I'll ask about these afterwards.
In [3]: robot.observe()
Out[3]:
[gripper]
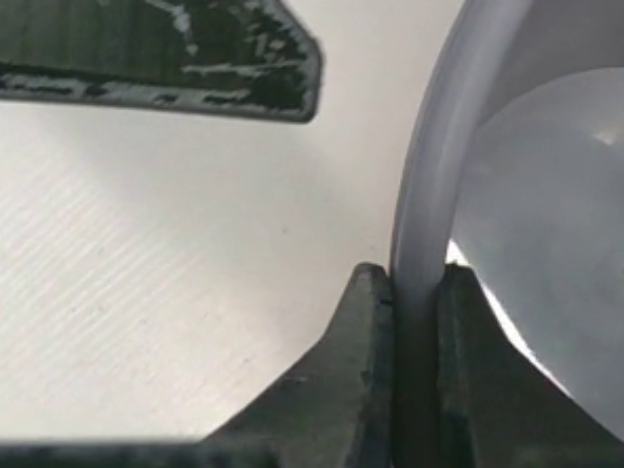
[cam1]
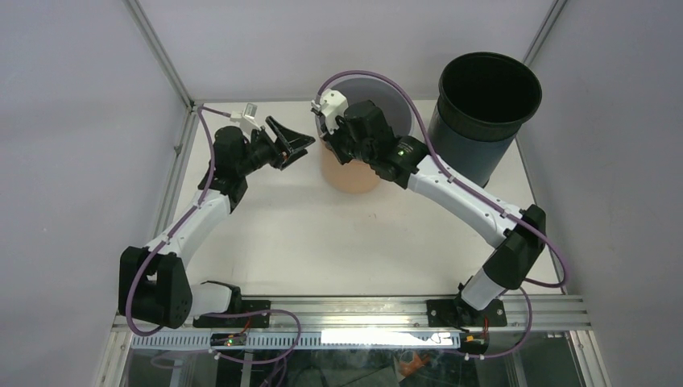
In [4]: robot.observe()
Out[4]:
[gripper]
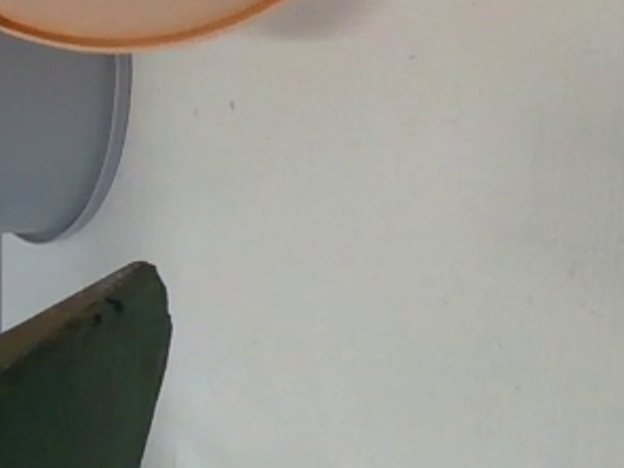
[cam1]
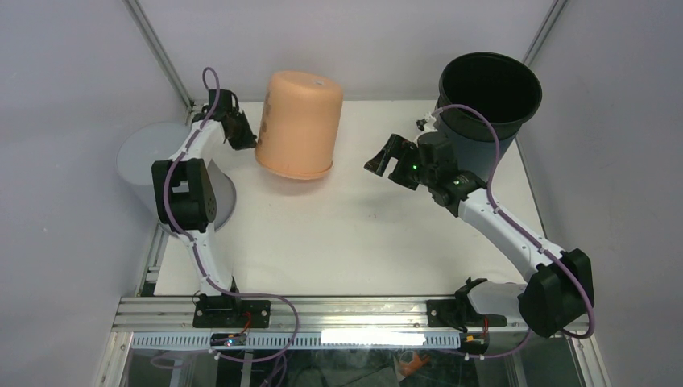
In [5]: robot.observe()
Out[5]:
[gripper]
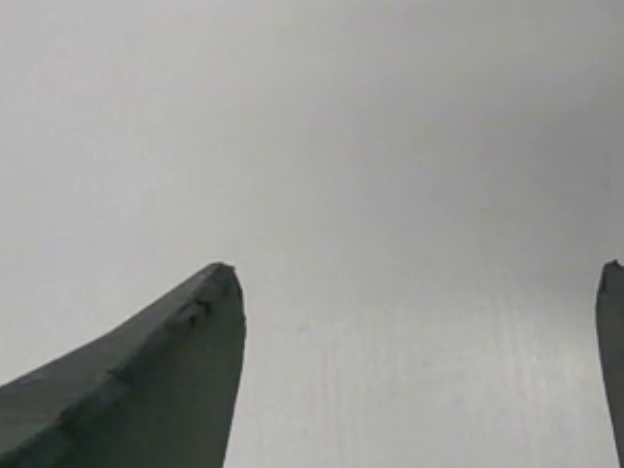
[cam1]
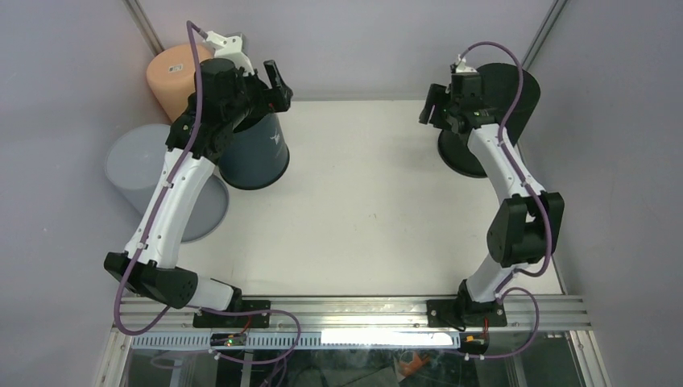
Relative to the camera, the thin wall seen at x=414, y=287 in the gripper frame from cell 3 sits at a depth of 5in.
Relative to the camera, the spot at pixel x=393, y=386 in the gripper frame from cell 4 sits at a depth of 17in.
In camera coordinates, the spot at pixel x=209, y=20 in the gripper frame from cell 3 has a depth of 6in.
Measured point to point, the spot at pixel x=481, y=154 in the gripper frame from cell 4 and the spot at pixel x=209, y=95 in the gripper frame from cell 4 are 8in apart.
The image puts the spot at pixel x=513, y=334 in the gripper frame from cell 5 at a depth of 14in.
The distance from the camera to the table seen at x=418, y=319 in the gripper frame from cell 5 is 14in.
